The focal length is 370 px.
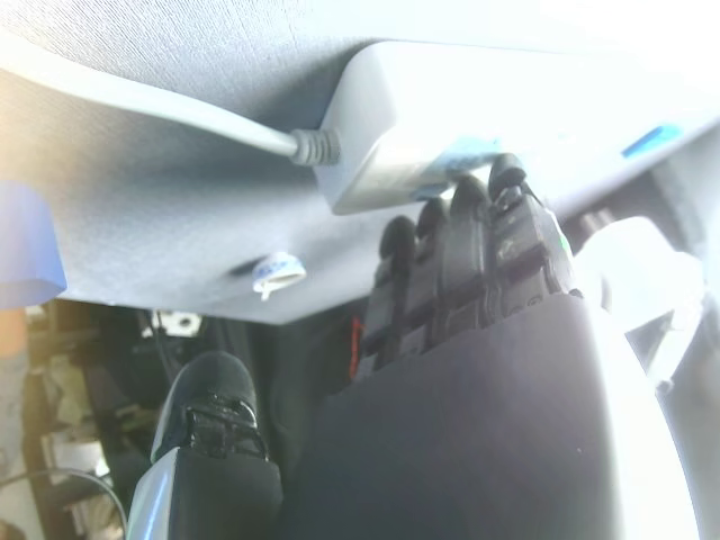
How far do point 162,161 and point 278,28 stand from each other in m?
0.068

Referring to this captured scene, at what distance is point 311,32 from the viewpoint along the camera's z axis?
0.105m

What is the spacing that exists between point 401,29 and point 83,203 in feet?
0.434

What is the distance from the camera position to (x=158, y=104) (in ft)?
0.318

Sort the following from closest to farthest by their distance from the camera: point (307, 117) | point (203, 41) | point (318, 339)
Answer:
point (203, 41) < point (307, 117) < point (318, 339)

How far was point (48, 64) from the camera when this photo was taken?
8.0 cm

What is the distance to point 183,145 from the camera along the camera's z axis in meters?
0.131

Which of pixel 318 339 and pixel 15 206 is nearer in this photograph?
pixel 15 206

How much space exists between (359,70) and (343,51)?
0.010m

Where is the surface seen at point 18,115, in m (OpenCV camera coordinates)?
(-0.096, -0.045, 0.093)

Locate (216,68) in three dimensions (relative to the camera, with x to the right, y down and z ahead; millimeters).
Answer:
(-48, -62, 104)

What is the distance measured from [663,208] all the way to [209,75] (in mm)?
770

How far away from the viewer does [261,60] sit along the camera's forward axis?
0.107 metres

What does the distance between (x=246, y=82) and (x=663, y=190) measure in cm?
75.1

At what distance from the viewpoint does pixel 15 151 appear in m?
0.104

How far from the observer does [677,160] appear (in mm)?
591

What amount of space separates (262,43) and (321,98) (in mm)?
33

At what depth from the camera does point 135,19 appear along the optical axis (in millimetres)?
82

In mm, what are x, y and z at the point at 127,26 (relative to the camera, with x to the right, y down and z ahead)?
(-59, -60, 83)

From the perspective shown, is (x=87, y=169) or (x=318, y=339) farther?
(x=318, y=339)

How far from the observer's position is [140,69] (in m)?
0.095

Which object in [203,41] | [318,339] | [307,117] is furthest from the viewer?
[318,339]

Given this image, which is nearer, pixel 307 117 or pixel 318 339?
pixel 307 117
